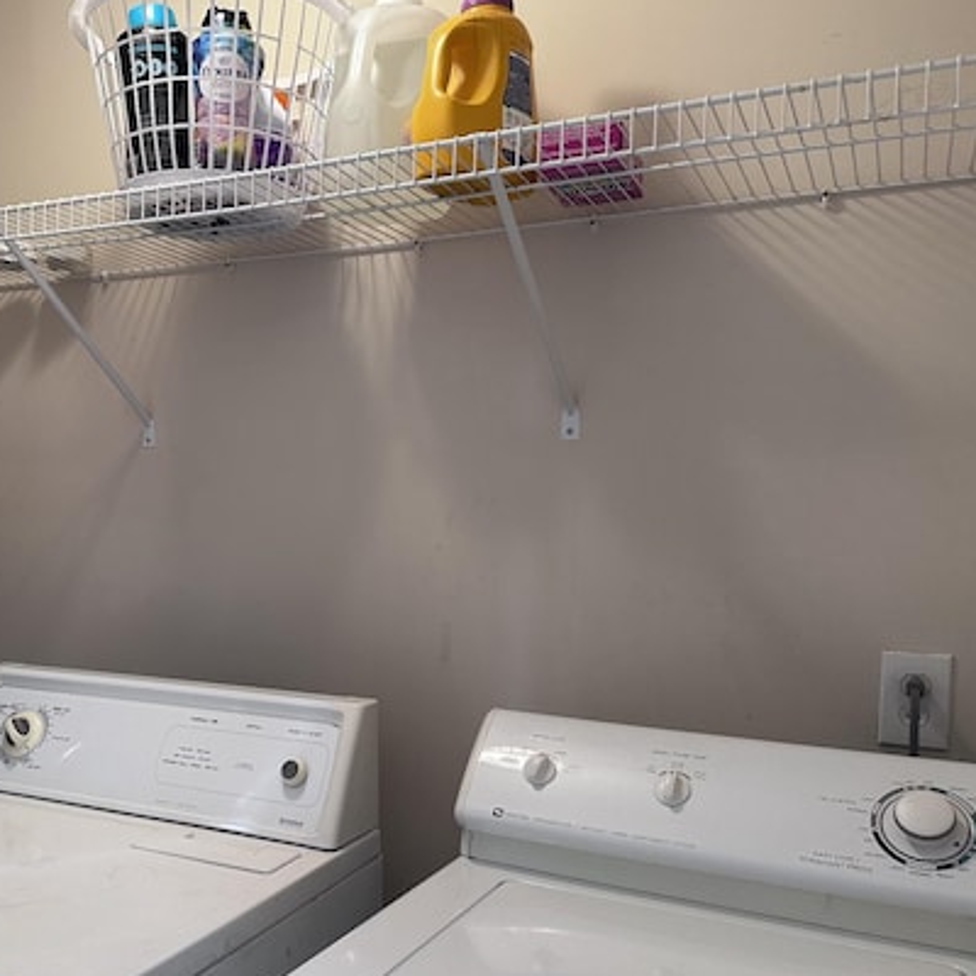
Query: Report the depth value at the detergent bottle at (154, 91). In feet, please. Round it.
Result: 6 ft.
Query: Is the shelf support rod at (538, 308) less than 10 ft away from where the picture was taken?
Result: Yes.
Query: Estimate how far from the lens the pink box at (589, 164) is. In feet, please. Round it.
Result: 6 ft.
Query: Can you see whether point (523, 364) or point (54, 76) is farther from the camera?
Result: Point (54, 76).
